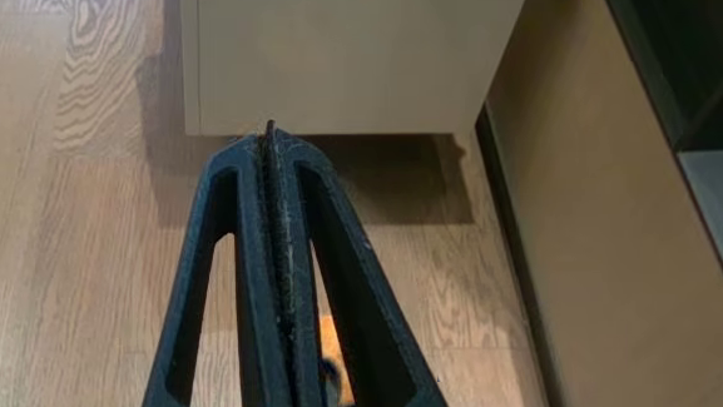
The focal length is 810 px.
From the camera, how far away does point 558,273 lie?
39.83 inches

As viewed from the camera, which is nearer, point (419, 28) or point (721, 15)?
point (721, 15)

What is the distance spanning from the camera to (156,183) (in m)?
1.130

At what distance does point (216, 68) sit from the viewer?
3.146 ft

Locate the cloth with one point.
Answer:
(335, 355)

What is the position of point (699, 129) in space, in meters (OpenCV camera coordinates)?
(0.289, -0.066, 0.775)

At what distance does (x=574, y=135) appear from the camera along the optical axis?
96.6cm

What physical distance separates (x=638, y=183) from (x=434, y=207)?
1.238ft

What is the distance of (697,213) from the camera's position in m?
0.747

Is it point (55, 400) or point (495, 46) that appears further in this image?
point (495, 46)

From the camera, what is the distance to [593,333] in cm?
93.3

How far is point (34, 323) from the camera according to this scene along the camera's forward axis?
3.183 ft

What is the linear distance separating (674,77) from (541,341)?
1.252 feet

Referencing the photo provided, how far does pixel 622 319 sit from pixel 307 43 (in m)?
0.451

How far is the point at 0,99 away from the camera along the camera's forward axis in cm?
117.1

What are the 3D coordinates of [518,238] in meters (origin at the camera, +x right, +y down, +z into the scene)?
(0.196, 0.044, 1.120)

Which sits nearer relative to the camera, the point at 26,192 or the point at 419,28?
the point at 419,28

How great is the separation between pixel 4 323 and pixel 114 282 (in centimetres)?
15.1
